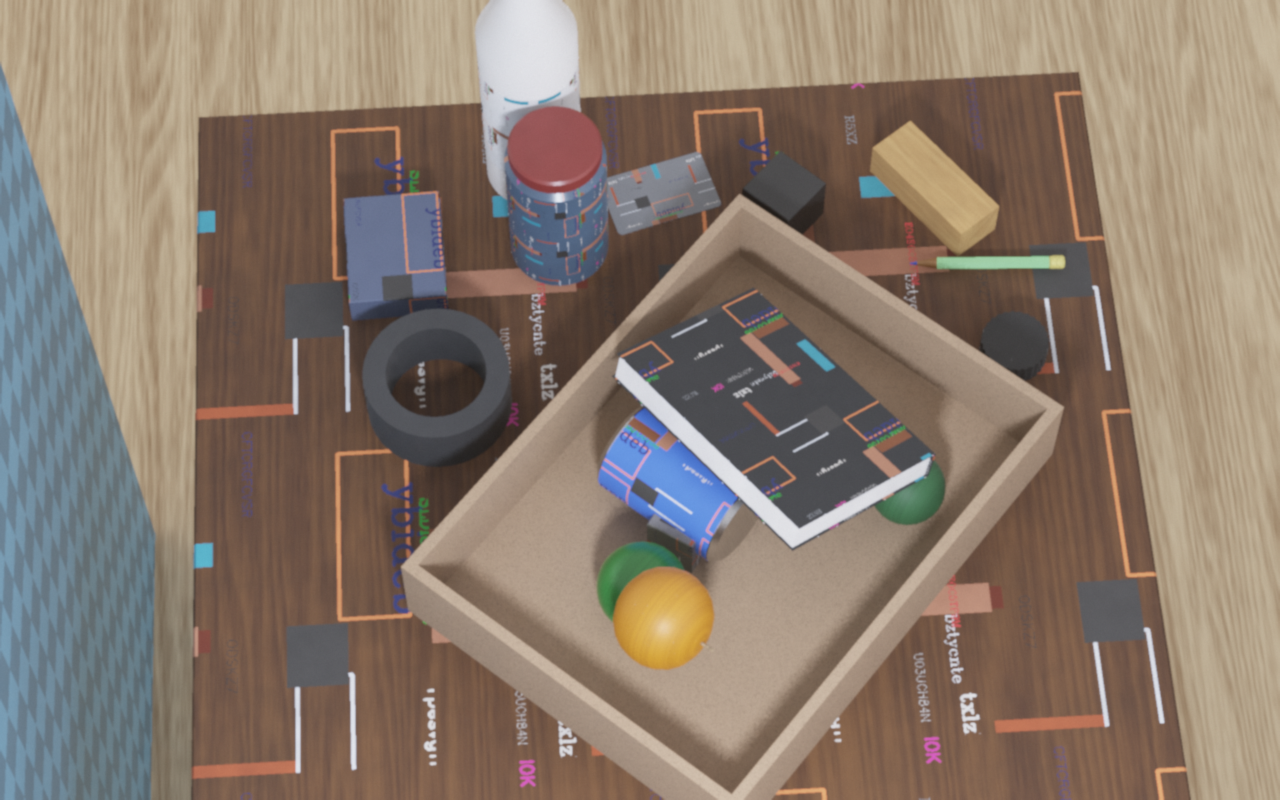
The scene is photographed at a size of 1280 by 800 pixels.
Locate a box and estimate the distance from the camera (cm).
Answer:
(394, 255), 236.4 cm

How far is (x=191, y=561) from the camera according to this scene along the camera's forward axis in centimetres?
312.8

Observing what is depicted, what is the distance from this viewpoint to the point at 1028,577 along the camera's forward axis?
7.425 feet

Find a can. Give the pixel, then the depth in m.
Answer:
(672, 486), 2.220 m

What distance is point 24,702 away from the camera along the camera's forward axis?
7.707ft

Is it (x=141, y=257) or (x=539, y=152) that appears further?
(x=141, y=257)

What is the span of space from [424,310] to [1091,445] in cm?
51.6

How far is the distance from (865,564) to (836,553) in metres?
0.02

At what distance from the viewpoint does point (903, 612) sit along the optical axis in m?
2.19

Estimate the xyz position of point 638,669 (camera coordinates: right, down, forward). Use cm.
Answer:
(-0.1, 19.7, 222.6)

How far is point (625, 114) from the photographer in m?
2.46

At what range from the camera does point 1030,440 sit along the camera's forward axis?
2.23m

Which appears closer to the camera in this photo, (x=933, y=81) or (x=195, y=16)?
(x=933, y=81)

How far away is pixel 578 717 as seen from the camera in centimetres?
217.3

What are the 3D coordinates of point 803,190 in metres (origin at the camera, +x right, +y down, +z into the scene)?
(0.127, -0.163, 2.370)

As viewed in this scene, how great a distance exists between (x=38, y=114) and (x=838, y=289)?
4.473ft

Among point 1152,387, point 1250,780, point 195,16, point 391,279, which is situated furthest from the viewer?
point 195,16

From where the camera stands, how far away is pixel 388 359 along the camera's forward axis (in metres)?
2.30

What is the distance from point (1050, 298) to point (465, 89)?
1.18 metres
